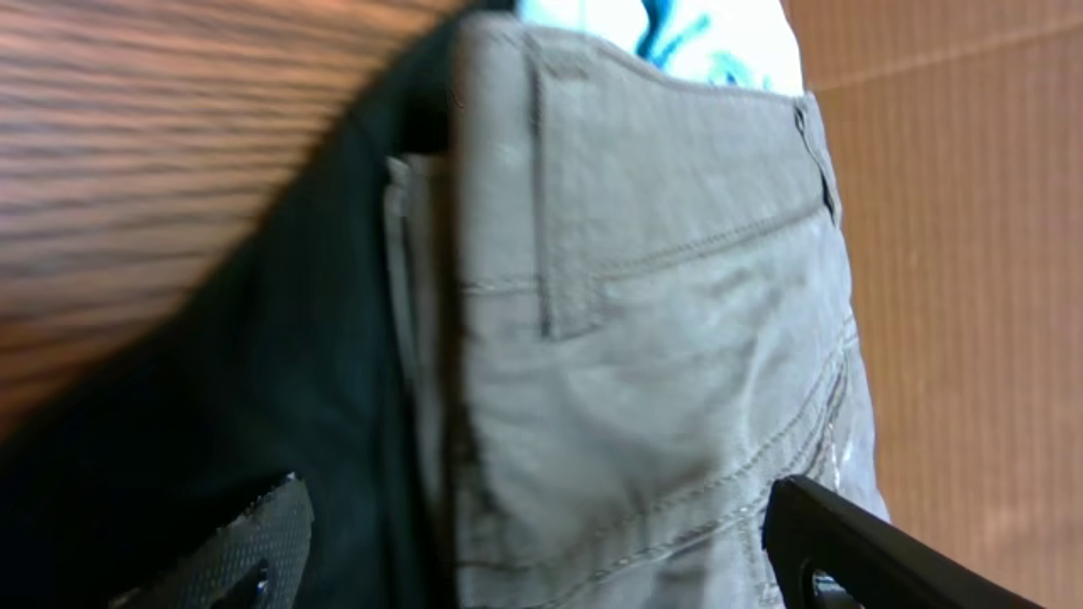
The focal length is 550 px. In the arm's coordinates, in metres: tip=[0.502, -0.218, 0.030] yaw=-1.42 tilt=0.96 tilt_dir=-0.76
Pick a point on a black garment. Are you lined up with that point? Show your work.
Black garment: pixel (254, 395)
Going straight down, the gripper lands at: (535, 503)
Error right in the picture ≈ -0.036 m
Error up in the picture ≈ 0.019 m
Picture right, in the arm's axes = (cos(yaw), sin(yaw)) = (cos(-1.42), sin(-1.42)) = (0.150, -0.989)
Picture up, in the arm's axes = (-sin(yaw), cos(yaw)) = (0.989, 0.150)
Move = error right · picture right + error up · picture up = -0.036 · (0.150, -0.989) + 0.019 · (0.989, 0.150) = (0.013, 0.038) m
Goal = tip + move = (0.502, -0.218) + (0.013, 0.038) = (0.515, -0.180) m
Length of the move = √(0.013² + 0.038²) = 0.040 m
Lined up (within 0.02 m)? 0.040 ≥ 0.02, so no
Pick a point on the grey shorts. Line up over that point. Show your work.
Grey shorts: pixel (618, 252)
Going straight down, the gripper lands at: (535, 503)
Error right in the picture ≈ 0.014 m
Error up in the picture ≈ 0.045 m
Picture right, in the arm's axes = (cos(yaw), sin(yaw)) = (cos(-1.42), sin(-1.42)) = (0.150, -0.989)
Picture up, in the arm's axes = (-sin(yaw), cos(yaw)) = (0.989, 0.150)
Move = error right · picture right + error up · picture up = 0.014 · (0.150, -0.989) + 0.045 · (0.989, 0.150) = (0.047, -0.007) m
Goal = tip + move = (0.502, -0.218) + (0.047, -0.007) = (0.549, -0.225) m
Length of the move = √(0.047² + (-0.007)²) = 0.048 m
Lined up before moving (within 0.02 m)? 0.048 ≥ 0.02, so no
